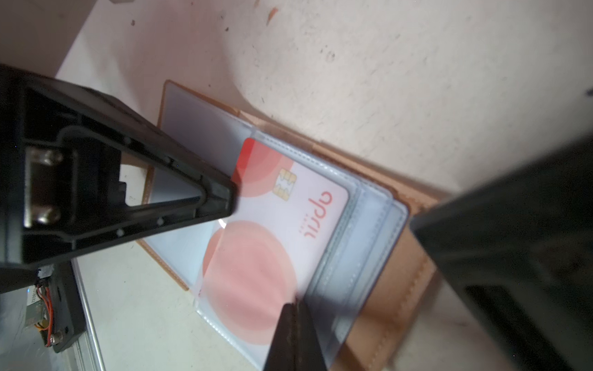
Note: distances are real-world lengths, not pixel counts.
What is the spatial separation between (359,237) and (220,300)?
0.080m

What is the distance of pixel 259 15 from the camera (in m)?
0.110

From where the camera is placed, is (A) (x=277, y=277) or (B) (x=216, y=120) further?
(B) (x=216, y=120)

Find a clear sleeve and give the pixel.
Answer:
[335, 291]

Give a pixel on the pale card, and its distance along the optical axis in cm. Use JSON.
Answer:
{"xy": [307, 198], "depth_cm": 9.4}

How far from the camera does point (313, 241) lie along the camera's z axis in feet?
0.304

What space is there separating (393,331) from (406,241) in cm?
3.1

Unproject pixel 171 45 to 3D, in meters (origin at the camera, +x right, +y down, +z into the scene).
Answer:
(-0.079, -0.084, 0.146)

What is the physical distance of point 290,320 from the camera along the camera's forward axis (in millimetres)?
81

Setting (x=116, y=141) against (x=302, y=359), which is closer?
(x=302, y=359)

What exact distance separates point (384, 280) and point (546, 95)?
0.228 feet

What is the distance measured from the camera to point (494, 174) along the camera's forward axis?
0.070 metres

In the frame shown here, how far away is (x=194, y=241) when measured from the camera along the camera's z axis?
0.424 feet

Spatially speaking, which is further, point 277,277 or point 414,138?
point 277,277

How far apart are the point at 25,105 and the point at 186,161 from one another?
0.167 feet

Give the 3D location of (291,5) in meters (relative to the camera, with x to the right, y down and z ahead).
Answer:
(-0.002, -0.074, 0.101)

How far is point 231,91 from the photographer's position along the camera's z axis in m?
0.121

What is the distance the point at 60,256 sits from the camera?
0.090 metres

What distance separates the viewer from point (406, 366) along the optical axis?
8.5 cm
